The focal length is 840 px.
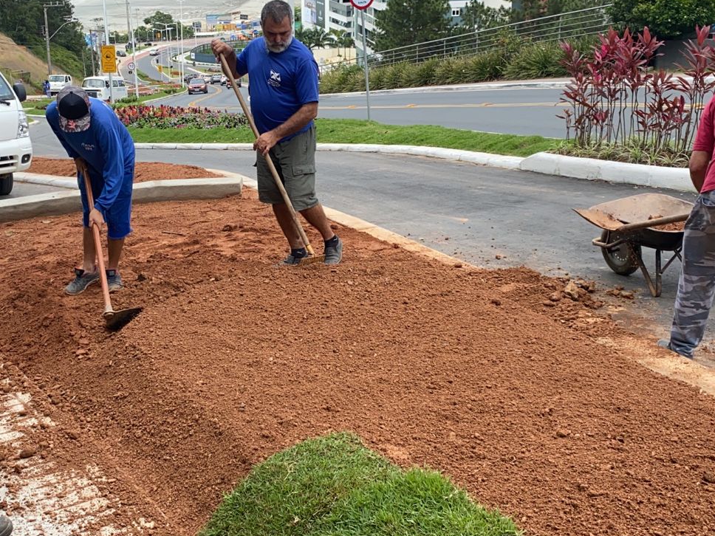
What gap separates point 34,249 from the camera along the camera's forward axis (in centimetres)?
730

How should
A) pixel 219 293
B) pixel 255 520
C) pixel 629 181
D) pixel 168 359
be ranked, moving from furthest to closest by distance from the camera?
pixel 629 181
pixel 219 293
pixel 168 359
pixel 255 520

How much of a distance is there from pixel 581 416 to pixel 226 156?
12.7 meters

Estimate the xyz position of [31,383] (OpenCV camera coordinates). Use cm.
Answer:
(-194, 69, 492)

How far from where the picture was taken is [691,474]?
323 centimetres

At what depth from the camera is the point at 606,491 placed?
3.14 metres

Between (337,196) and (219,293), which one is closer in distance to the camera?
(219,293)

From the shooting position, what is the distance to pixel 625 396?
3864mm

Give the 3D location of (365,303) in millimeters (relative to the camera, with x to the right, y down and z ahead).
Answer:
(49, 215, 5208)

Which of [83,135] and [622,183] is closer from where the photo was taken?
[83,135]

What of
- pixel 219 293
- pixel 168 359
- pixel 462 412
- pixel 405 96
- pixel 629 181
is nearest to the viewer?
pixel 462 412

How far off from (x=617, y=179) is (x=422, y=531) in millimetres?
7490

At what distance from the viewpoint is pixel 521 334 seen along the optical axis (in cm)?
464

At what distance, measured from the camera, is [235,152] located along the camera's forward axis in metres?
16.2

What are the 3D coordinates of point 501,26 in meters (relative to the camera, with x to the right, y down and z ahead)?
(6.20, -10.46, 36.60)

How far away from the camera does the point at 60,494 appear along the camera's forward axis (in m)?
3.64

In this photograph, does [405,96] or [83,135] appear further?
[405,96]

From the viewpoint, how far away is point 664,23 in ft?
88.8

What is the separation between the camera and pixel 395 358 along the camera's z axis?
4410mm

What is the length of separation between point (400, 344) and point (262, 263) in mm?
2108

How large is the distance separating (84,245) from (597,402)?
3.84 m

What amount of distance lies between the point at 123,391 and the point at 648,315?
10.7ft

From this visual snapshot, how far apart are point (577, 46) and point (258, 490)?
2428 centimetres
